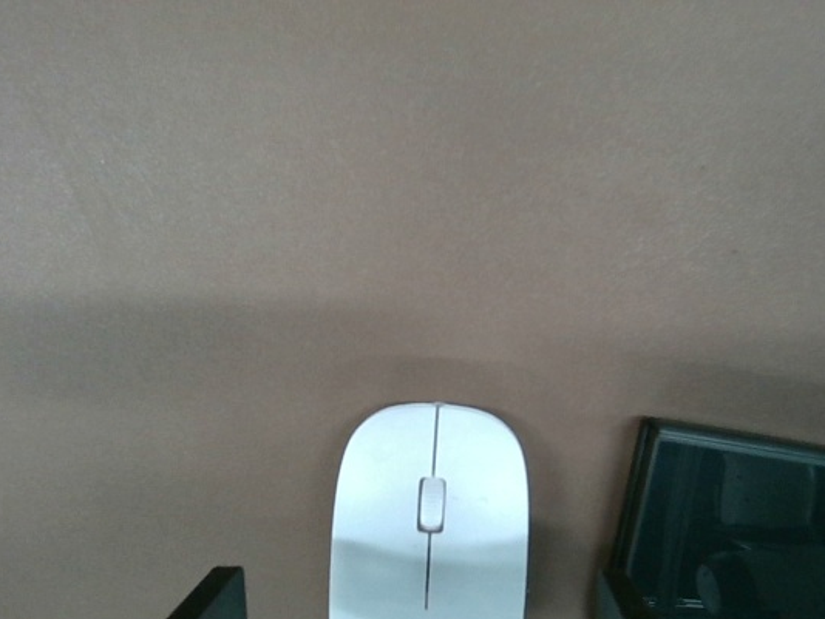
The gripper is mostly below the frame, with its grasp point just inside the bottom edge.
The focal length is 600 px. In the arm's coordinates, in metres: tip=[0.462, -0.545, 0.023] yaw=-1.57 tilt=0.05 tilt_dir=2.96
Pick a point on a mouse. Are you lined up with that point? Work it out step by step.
Mouse: pixel (431, 497)
Where the gripper would land: (422, 595)
Error right in the picture ≈ 0.003 m
Error up in the picture ≈ 0.028 m
Picture right, in the arm's axes = (cos(yaw), sin(yaw)) = (cos(-1.57), sin(-1.57)) = (0.001, -1.000)
Picture up, in the arm's axes = (-sin(yaw), cos(yaw)) = (1.000, 0.001)
Move = error right * picture right + error up * picture up = 0.003 * (0.001, -1.000) + 0.028 * (1.000, 0.001) = (0.028, -0.003) m
Goal = tip + move = (0.462, -0.545) + (0.028, -0.003) = (0.490, -0.548) m
Distance to move = sqrt(0.028^2 + (-0.003)^2) = 0.028 m
Lined up (within 0.02 m)? 0.028 >= 0.02, so no
